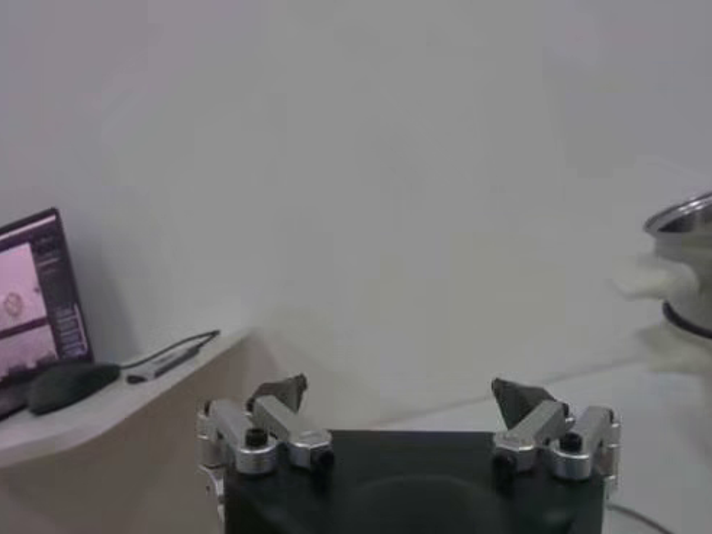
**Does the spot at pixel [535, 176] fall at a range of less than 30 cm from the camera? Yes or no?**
no

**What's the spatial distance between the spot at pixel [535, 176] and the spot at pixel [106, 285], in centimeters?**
68.6

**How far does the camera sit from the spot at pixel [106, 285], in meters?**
0.795

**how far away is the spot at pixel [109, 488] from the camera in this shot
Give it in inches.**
33.4

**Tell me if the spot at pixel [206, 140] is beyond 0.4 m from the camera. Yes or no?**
yes

